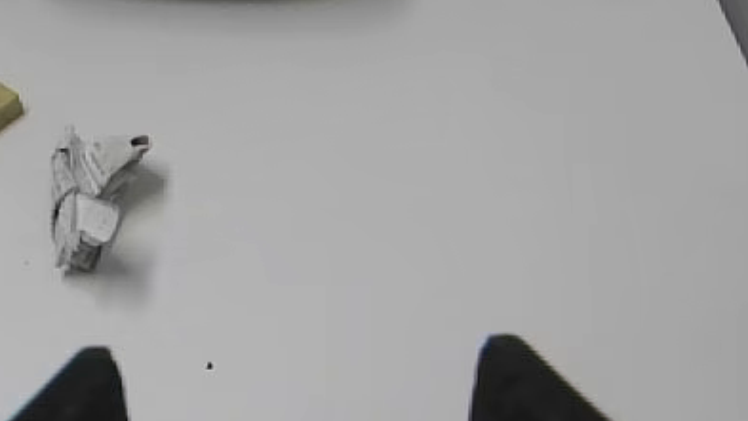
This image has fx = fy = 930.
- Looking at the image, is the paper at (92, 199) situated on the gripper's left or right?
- left
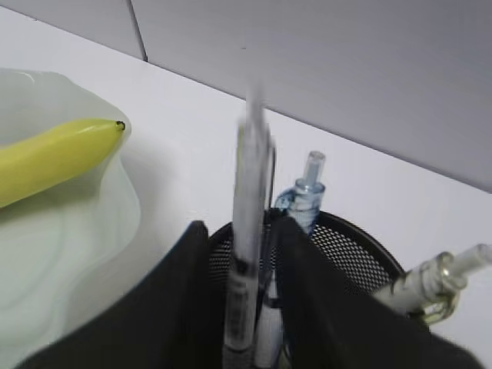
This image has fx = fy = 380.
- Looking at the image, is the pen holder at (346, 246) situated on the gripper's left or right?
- right
